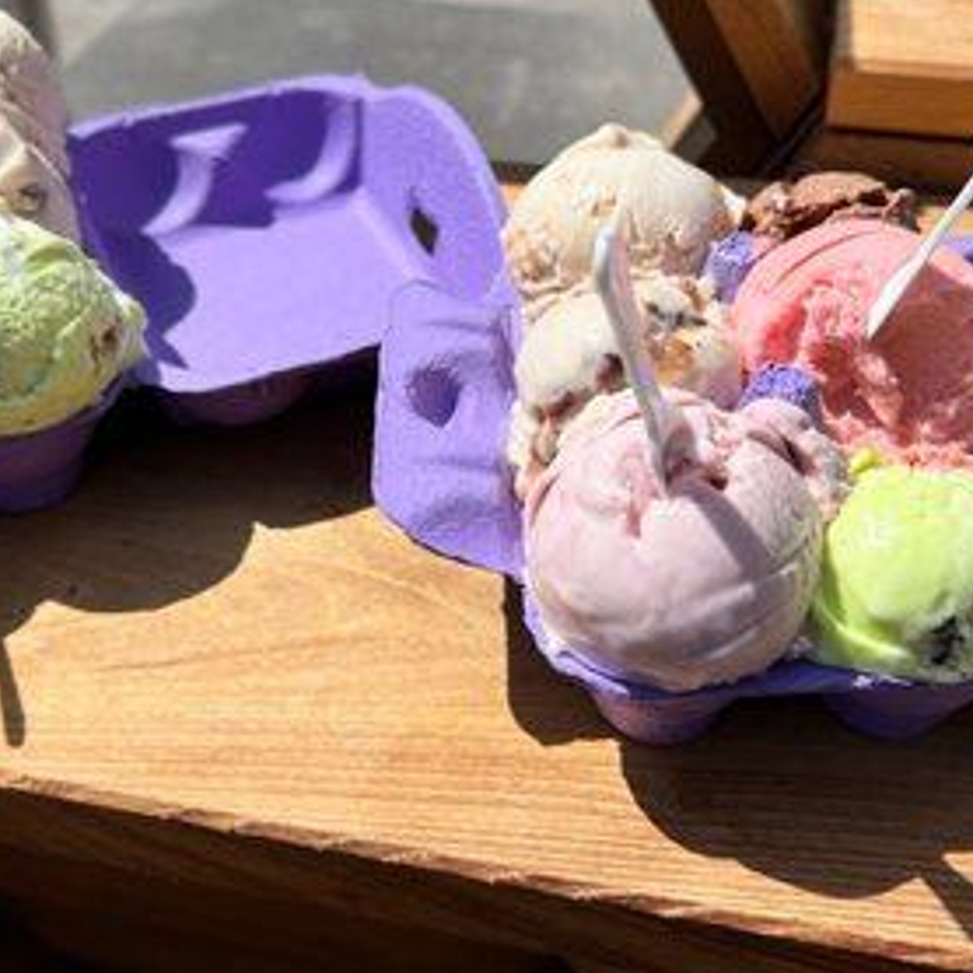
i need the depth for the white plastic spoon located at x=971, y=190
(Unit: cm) 44.3
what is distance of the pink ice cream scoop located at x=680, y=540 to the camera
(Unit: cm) 41.9
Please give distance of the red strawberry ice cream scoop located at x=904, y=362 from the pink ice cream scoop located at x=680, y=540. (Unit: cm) 7.9
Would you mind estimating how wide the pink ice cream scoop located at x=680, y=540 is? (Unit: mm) 57
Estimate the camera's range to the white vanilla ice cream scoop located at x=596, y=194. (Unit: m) 0.495
